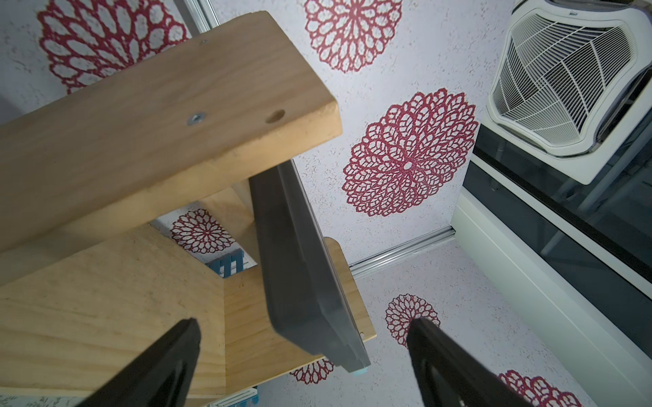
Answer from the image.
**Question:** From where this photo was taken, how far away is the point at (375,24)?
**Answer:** 38.4 cm

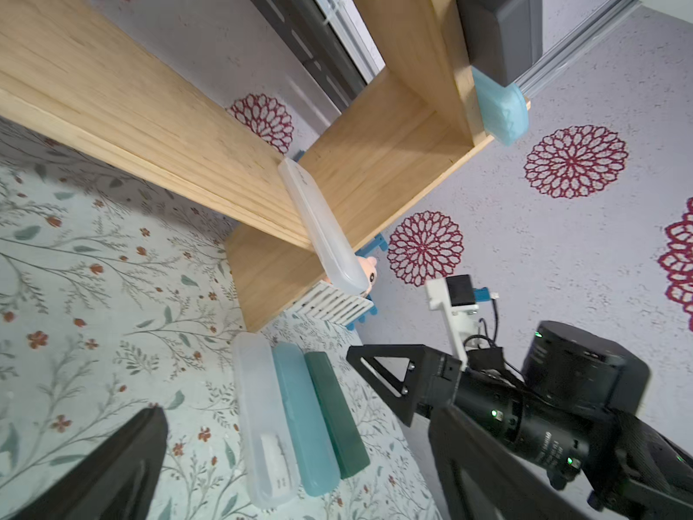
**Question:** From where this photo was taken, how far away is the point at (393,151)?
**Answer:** 40.6 cm

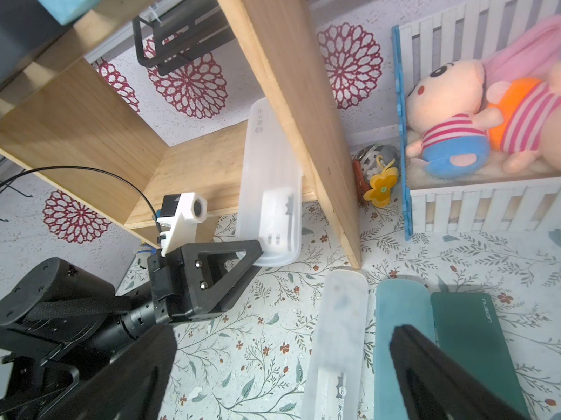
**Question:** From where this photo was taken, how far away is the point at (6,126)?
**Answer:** 31.7 cm

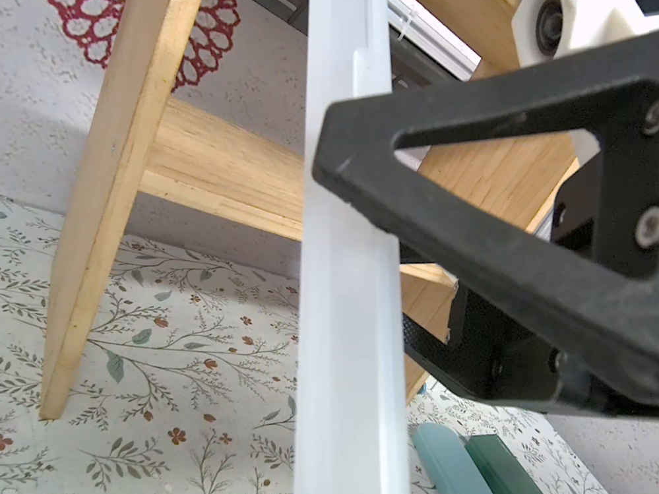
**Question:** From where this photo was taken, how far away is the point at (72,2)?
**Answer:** 54.9 cm

